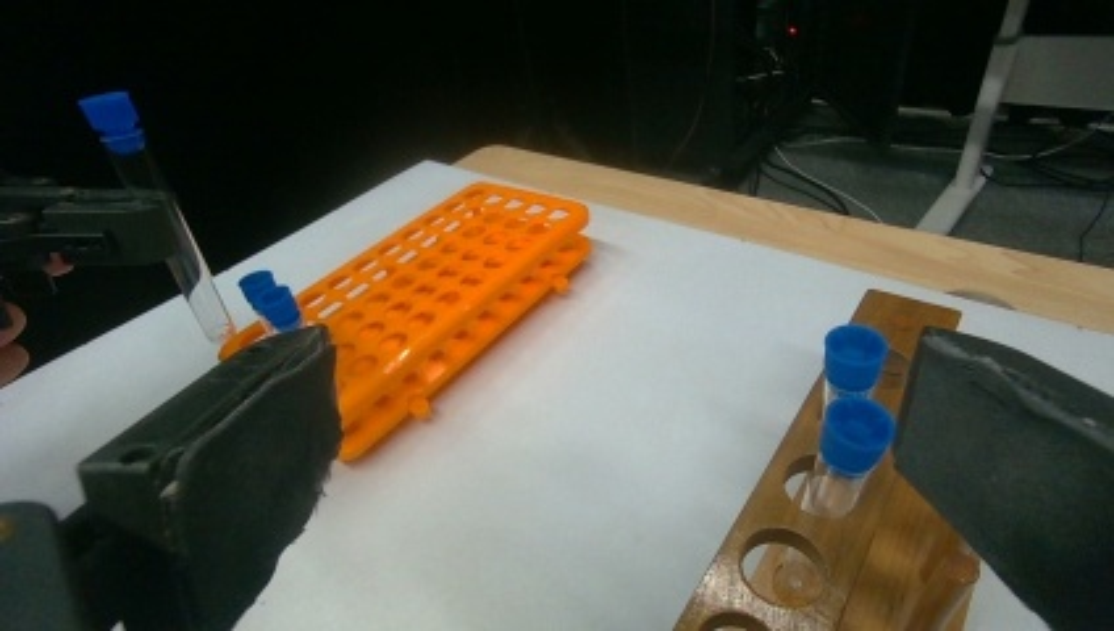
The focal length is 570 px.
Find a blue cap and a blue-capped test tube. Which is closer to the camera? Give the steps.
Blue cap: at (857, 432), depth ~ 14.7 cm
Blue-capped test tube: at (109, 111), depth ~ 21.3 cm
Comparison: 14.7 < 21.3
Answer: blue cap
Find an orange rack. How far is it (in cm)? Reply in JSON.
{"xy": [424, 298], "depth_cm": 36.1}
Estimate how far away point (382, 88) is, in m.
1.224
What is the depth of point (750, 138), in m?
1.758
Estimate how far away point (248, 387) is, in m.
0.068
